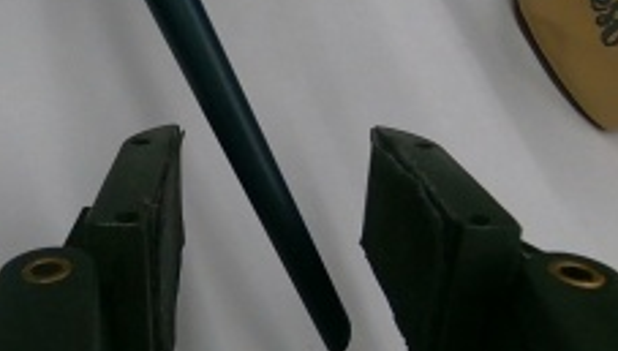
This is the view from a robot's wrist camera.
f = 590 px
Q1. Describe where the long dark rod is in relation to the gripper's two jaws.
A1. The long dark rod is between the gripper's two jaws.

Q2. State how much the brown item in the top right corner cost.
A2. The photo can't show what the brown item cost.

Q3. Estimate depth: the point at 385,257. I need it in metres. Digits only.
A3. 0.099

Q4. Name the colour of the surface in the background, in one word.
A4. White

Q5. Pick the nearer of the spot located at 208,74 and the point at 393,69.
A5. spot located at 208,74

